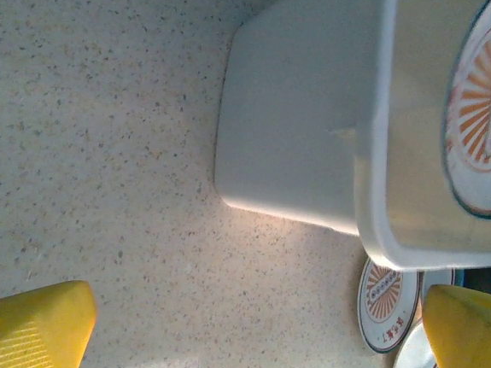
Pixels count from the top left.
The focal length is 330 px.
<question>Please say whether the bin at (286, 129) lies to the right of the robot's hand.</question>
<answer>yep</answer>
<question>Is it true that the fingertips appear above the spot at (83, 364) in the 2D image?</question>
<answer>yep</answer>
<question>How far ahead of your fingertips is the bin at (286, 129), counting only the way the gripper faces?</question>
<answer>16.2 centimeters</answer>
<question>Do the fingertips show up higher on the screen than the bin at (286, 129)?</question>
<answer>nope</answer>
